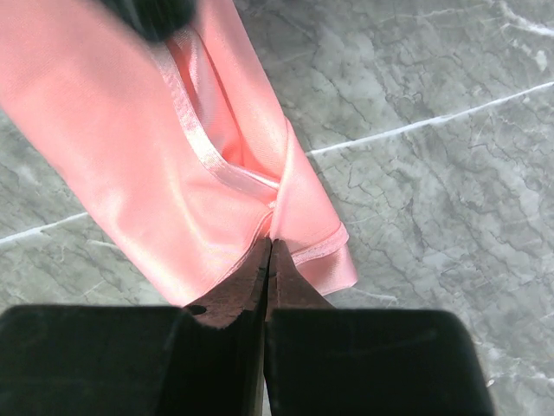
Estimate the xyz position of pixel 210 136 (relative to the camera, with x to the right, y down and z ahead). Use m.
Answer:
(-0.029, -0.027, 0.134)

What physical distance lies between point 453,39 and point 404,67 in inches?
1.00

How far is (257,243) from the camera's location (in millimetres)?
141

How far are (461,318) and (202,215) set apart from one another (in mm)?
149

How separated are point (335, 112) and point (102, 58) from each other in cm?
9.8

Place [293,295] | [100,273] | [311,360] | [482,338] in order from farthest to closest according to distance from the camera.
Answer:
[482,338]
[100,273]
[293,295]
[311,360]

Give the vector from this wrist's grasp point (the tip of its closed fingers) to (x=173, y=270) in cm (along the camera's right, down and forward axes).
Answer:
(-4.2, 1.0, -0.2)

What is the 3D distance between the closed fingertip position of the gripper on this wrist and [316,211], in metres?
0.025

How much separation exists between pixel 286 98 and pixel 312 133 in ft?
0.063

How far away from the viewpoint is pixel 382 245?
17.0 centimetres

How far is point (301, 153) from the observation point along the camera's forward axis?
0.482 ft

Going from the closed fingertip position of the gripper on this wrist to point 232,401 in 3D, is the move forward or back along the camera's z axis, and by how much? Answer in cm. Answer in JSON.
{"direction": "back", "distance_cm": 8.8}

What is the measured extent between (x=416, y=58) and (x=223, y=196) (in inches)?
4.18

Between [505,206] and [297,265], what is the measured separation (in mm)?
112

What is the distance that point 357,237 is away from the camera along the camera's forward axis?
0.549 feet

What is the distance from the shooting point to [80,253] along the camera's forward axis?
15.4 centimetres

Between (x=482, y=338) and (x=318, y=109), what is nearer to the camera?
(x=318, y=109)

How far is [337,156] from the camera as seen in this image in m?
0.158

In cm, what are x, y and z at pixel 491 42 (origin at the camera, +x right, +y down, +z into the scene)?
(9.6, -7.5, 15.5)

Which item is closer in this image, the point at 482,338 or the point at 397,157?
the point at 397,157

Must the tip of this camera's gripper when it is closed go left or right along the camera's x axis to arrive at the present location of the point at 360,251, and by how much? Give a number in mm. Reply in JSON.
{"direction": "right", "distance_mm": 44}

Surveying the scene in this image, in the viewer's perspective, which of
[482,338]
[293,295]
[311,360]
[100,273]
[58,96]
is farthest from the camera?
[482,338]

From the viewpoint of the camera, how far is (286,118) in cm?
14.4

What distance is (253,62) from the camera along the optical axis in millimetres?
135

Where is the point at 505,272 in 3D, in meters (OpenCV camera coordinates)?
(0.119, 0.036, 0.181)

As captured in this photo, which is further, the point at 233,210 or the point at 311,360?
the point at 233,210

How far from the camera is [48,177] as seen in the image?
0.146 metres
